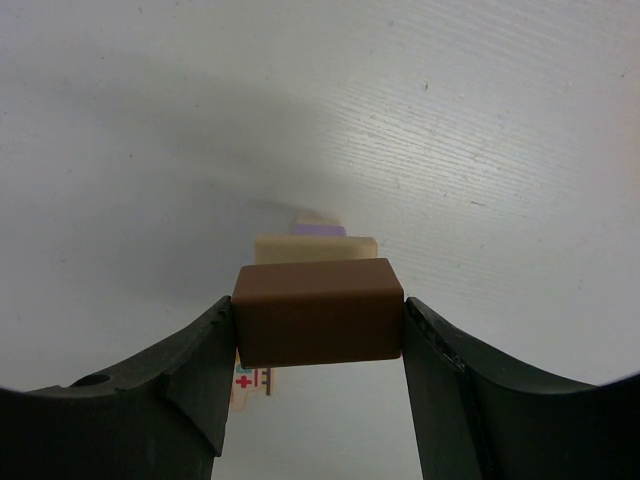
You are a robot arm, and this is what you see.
### Is the spot at pixel (169, 135) less than 400mm out from the lens?
yes

### Kindly provide the distance between the spot at pixel (17, 37) and the spot at pixel (613, 299). (in millimetres) Number only.
420

### Check if the spot at pixel (613, 299) is closer to camera than the spot at pixel (17, 37).
no

